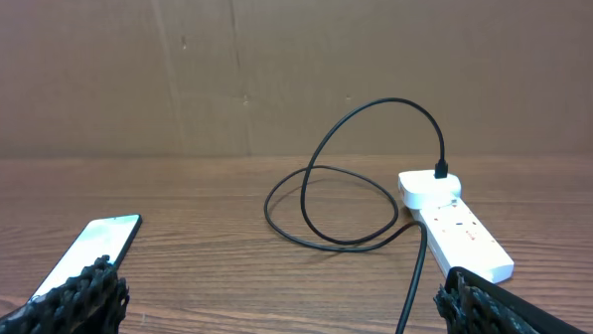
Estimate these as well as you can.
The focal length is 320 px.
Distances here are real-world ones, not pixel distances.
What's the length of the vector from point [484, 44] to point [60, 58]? 78.3 centimeters
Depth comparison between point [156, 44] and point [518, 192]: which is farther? point [156, 44]
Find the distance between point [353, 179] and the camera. 54.0 centimeters
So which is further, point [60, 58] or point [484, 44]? point [60, 58]
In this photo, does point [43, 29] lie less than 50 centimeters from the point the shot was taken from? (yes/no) no
